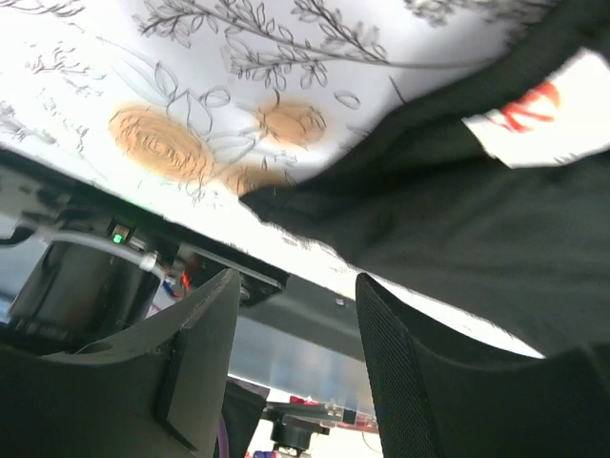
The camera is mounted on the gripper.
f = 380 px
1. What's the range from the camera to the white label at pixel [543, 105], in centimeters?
8.4 cm
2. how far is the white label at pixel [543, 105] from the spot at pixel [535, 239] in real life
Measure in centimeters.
6.0 cm
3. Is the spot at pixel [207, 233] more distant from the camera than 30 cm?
No
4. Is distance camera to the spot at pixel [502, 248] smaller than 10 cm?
No
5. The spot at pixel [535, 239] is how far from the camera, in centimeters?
12.8 cm
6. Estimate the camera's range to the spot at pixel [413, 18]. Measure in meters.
0.081 m
